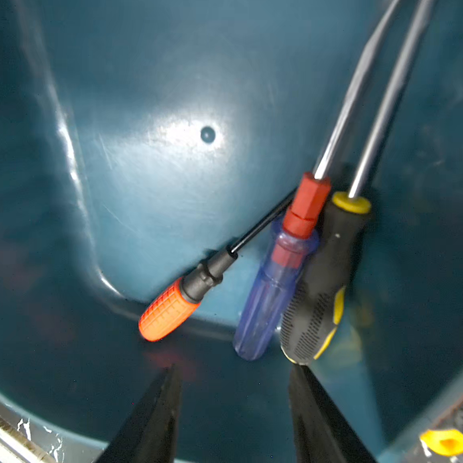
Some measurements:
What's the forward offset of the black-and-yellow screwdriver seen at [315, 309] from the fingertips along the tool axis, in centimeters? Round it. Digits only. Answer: 3
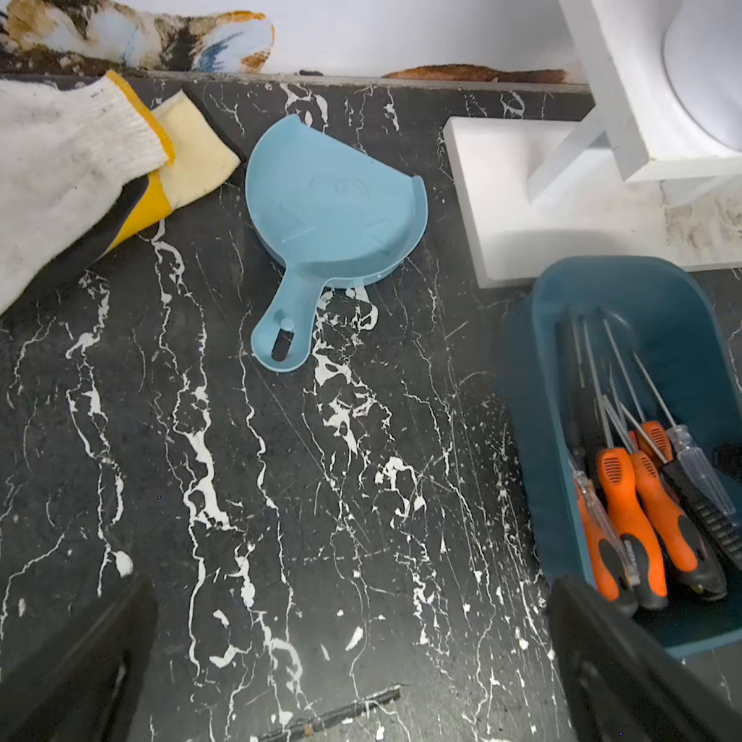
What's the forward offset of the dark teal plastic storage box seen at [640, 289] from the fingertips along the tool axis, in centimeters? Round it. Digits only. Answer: 26
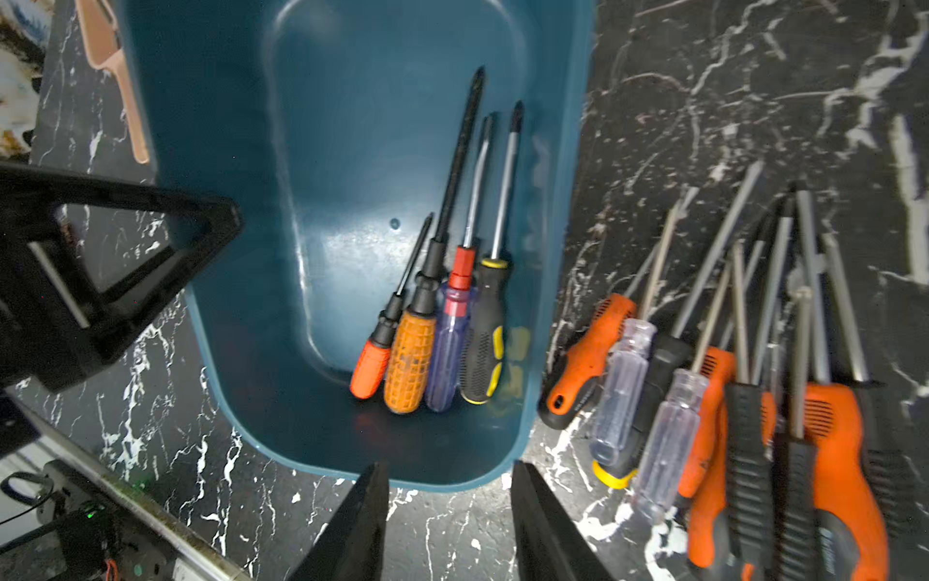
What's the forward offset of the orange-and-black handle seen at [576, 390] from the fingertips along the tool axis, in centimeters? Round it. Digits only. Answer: 8
